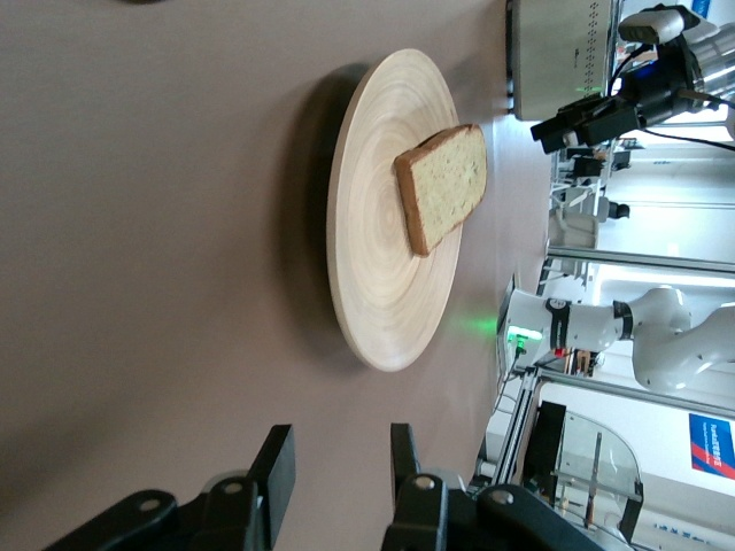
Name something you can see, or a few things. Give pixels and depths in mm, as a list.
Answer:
- plate [385,229]: 434 mm

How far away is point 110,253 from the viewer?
0.216 metres

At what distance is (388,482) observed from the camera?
1.852 feet

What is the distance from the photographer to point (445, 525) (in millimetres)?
98

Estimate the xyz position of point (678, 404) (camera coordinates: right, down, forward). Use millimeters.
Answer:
(1230, 497, 1766)

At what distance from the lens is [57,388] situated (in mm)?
201

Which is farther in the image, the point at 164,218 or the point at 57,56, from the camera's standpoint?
the point at 164,218

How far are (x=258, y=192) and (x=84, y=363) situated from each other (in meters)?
0.147

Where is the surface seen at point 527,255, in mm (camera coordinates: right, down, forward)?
(473, -76, 1342)

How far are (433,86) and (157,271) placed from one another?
1.119ft

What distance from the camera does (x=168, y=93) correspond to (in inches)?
9.18

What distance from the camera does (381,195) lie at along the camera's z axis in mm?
421

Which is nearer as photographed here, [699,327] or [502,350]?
[699,327]

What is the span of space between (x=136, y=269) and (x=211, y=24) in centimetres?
14.6

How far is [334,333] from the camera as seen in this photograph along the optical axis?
407 millimetres

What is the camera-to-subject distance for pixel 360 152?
0.363 m

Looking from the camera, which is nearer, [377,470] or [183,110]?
[183,110]

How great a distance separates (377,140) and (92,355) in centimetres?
28.2
